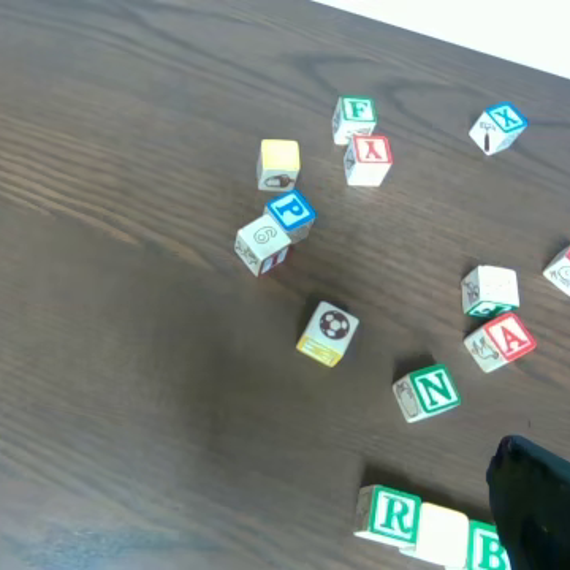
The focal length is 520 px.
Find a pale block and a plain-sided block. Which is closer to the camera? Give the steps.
Pale block: pixel (502, 124), depth ≈ 45.8 cm
Plain-sided block: pixel (488, 284), depth ≈ 38.3 cm
Depths: 38.3 < 45.8
Closer: plain-sided block
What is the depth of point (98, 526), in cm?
31.7
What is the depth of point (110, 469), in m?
0.332
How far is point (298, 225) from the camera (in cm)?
38.8
